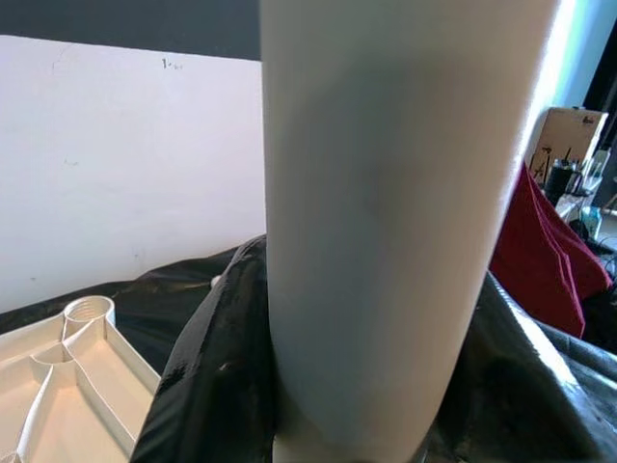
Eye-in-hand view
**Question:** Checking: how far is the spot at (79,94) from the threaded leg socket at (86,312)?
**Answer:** 31.2 centimetres

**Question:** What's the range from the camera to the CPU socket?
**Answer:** can't see any CPU socket

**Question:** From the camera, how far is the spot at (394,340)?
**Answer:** 5.4 centimetres

